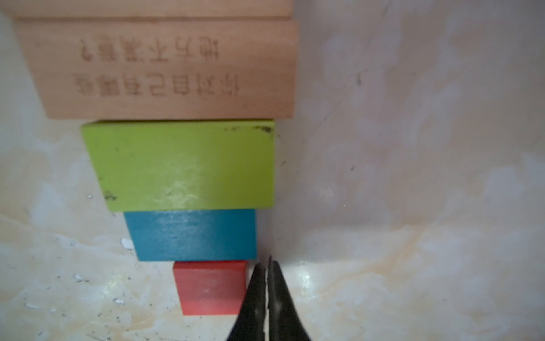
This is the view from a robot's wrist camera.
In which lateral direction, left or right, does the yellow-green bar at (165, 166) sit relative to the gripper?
Left, judging by the image.

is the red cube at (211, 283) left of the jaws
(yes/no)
yes

